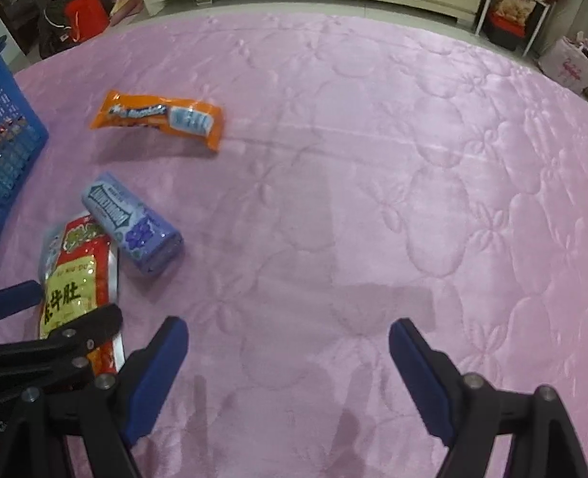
Could you tell me how far apart the surface at <172, 77> and the surface at <279, 28> really are in metres? Return JSON.
=> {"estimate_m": 0.111}
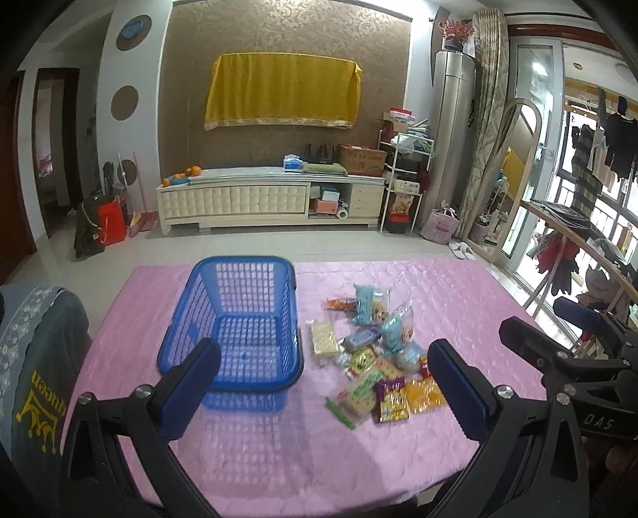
Could you tell me how far apart the surface at <197, 152> and the surface at <259, 106> really are in metres? Return JSON.
=> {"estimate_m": 0.584}
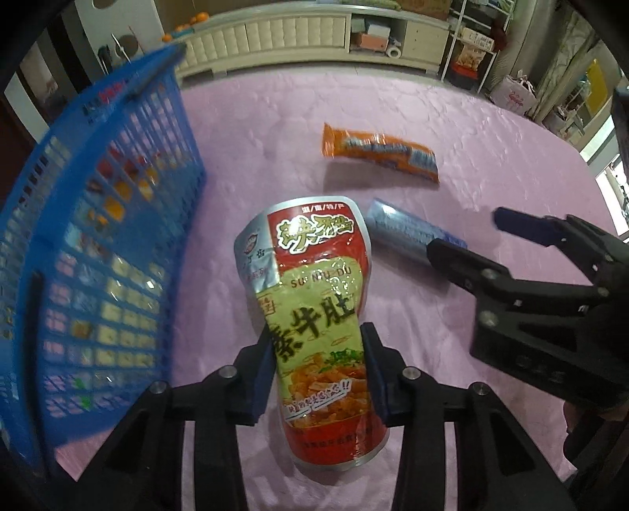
Could you tell me how far apart the surface at <446, 289> and the surface at <181, 395> really are in metres? Return JSON.
=> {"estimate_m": 0.150}
